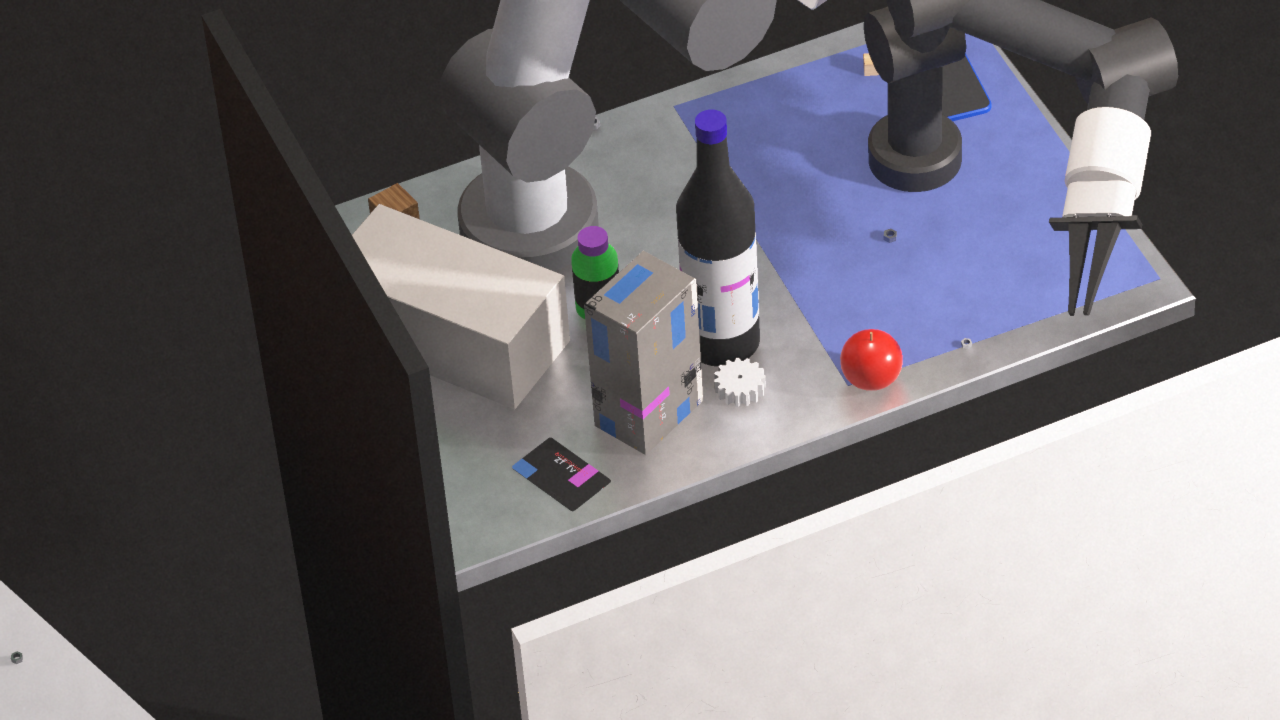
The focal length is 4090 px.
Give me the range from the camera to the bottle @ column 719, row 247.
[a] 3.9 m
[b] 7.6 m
[a] 3.9 m
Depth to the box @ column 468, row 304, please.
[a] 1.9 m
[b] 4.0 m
[b] 4.0 m
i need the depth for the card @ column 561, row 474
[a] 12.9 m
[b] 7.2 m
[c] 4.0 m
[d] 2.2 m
[c] 4.0 m
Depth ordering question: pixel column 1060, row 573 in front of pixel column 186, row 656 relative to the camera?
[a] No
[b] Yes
[b] Yes
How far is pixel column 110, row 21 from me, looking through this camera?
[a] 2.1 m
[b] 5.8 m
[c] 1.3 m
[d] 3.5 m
[b] 5.8 m
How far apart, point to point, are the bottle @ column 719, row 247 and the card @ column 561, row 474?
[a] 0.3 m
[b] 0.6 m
[a] 0.3 m
